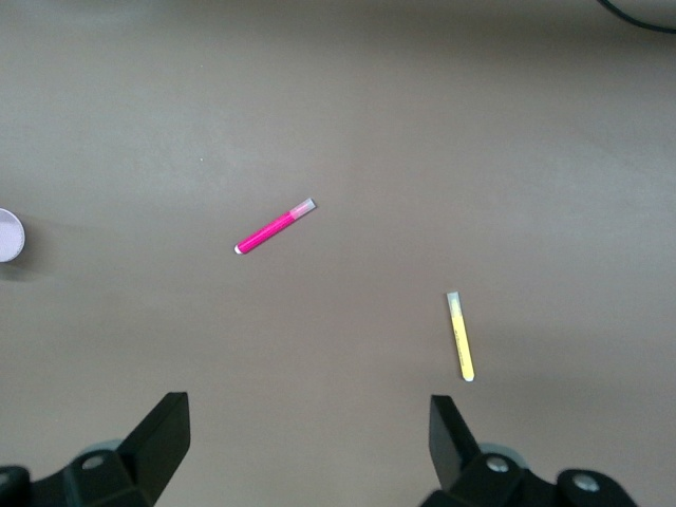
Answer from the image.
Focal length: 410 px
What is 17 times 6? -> 17 times 6 is 102.
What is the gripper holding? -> The gripper isn't holding anything; its black jaws are open and apart.
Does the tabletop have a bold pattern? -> No, the surface is a plain grey-brown with no bold pattern.
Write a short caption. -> Two bright markers lie on a plain grey-brown surface in front of a robot's open black gripper.
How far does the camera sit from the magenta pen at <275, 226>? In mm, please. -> 599 mm.
